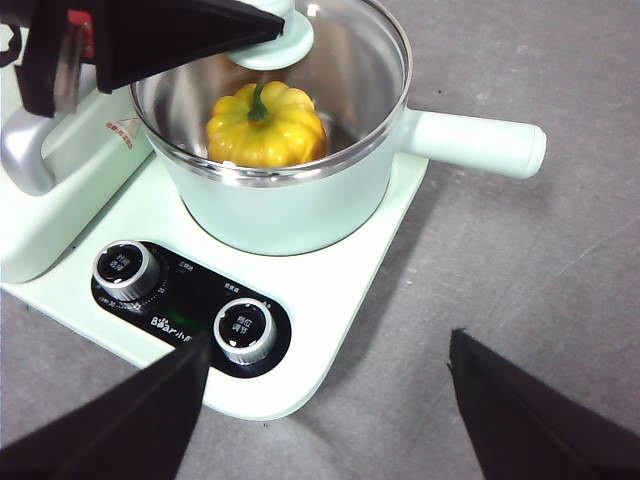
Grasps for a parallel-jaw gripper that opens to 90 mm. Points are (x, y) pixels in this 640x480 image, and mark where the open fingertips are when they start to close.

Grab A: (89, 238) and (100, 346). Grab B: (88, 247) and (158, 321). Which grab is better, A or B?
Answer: B

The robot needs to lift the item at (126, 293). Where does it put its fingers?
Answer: [[120, 234], [138, 323]]

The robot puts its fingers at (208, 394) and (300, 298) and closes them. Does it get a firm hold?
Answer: No

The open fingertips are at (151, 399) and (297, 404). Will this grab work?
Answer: No

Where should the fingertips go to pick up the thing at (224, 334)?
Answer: [[180, 331], [316, 336]]

